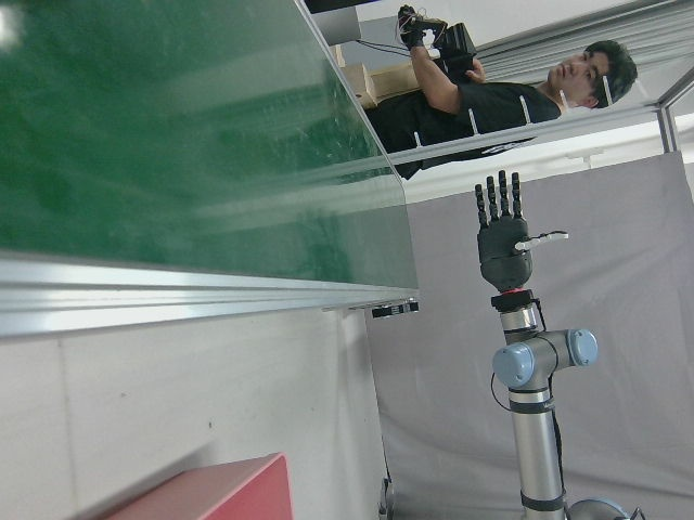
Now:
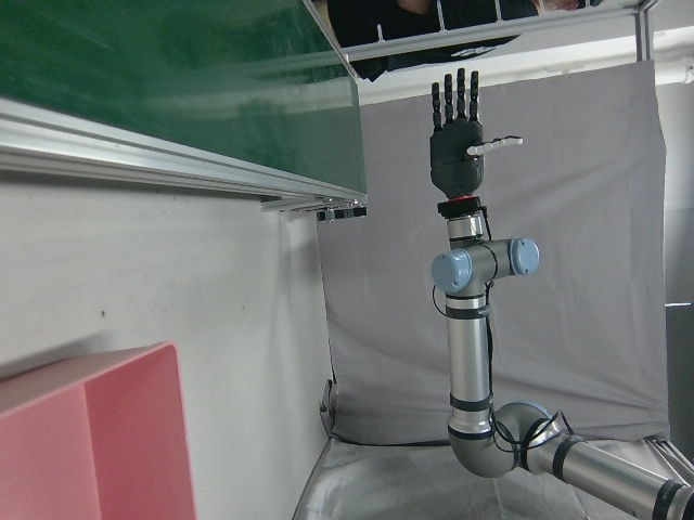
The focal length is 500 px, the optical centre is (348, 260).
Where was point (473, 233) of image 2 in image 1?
[527, 325]
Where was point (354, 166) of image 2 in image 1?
[408, 265]
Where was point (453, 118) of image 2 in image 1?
[498, 216]
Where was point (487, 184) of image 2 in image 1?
[535, 276]
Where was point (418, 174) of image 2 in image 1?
[462, 267]
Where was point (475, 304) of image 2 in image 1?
[540, 398]
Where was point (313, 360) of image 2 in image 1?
[370, 458]
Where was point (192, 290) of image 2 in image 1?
[274, 395]
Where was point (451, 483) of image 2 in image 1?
out of view
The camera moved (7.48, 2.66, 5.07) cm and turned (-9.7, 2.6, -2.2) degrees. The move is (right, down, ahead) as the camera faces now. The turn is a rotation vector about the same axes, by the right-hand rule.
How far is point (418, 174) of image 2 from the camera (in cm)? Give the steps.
In image 1: (462, 267)
Lens distortion: small
Corrected for the turn = (462, 267) rotated by (9.7, -2.6, 2.2) degrees = (441, 186)
Shift in x = 441 - 418 = 23 px
Pixels from centre = 441 - 348 = 93 px
Depth = (focal length * move right - pixels from centre * move ahead) / shift = (500 * 7.48 - 93 * 5.07) / 23 = (3740 - 471.51) / 23 = 3268.49 / 23 = 142.1 cm
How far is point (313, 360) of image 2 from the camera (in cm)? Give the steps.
In image 1: (370, 458)
Lens distortion: small
Corrected for the turn = (370, 458) rotated by (9.7, -2.6, 2.2) degrees = (341, 366)
Shift in x = 341 - 313 = 28 px
Pixels from centre = 341 - 348 = -7 px
Depth = (focal length * move right - pixels from centre * move ahead) / shift = (500 * 7.48 - (-7) * 5.07) / 28 = (3740 - (-35.49)) / 28 = 3775.49 / 28 = 134.8 cm
